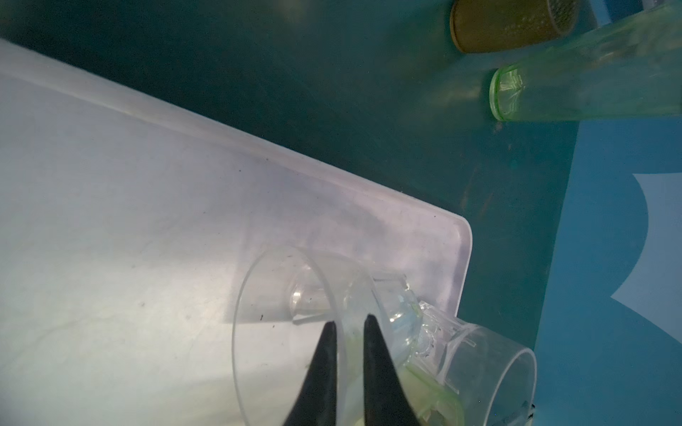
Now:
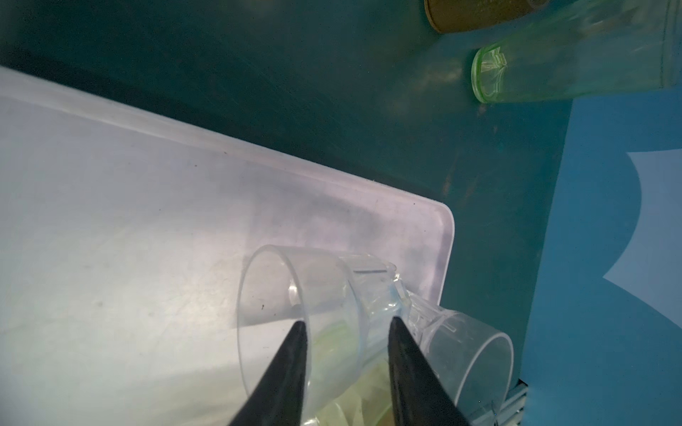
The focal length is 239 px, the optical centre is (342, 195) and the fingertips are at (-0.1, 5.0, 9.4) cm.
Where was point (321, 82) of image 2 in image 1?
[355, 94]
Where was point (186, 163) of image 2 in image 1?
[230, 167]
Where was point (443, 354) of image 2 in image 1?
[463, 369]
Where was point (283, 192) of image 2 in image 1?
[317, 200]
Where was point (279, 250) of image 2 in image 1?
[306, 255]
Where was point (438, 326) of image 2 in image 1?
[461, 339]
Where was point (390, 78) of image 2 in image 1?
[416, 93]
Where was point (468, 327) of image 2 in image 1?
[490, 342]
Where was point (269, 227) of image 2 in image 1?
[302, 234]
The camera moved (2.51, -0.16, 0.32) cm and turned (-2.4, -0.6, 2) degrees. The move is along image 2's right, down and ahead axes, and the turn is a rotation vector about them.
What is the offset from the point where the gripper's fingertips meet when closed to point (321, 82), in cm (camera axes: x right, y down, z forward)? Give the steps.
Match in image 1: (355, 94)
Lens distortion: small
Without the rotation = (355, 94) rotated by (2.4, 0.6, -2) degrees = (354, 81)
Disparity in x = 354 - 321 = 33 px
Pixels from centre = 354 - 342 = 12 px
Depth = (focal length * move right - pixels from centre * move ahead) / disparity = (239 * 2.51 - 12 * 0.32) / 33 = (599.89 - 3.84) / 33 = 596.05 / 33 = 18.1 cm
Right of the camera: about -1.6 cm
Down from the camera: about -8.0 cm
Offset = (right, down, depth) - fingertips = (-1.6, -8.0, 18.1) - (-0.1, 5.0, 9.4) = (-1.5, -13.0, 8.7) cm
If I closed now, would that point be between the fingertips? no
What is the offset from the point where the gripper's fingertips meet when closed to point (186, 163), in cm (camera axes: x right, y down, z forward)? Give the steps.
Match in image 1: (230, 167)
Lens distortion: small
Without the rotation = (230, 167) rotated by (2.4, 0.6, -2) degrees = (231, 161)
Disparity in x = 231 - 186 = 45 px
Pixels from centre = 231 - 342 = -111 px
Depth = (focal length * move right - pixels from centre * move ahead) / disparity = (239 * 2.51 - (-111) * 0.32) / 45 = (599.89 - (-35.52)) / 45 = 635.41 / 45 = 14.1 cm
Right of the camera = (x - centre x) * depth / focal length = (186 - 342) * 14.1 / 239 = -9.2 cm
Down from the camera = (y - centre y) * depth / focal length = (163 - 195) * 14.1 / 239 = -1.9 cm
Offset = (right, down, depth) - fingertips = (-9.2, -1.9, 14.1) - (-0.1, 5.0, 9.4) = (-9.1, -6.9, 4.7) cm
If I closed now, would that point be between the fingertips? no
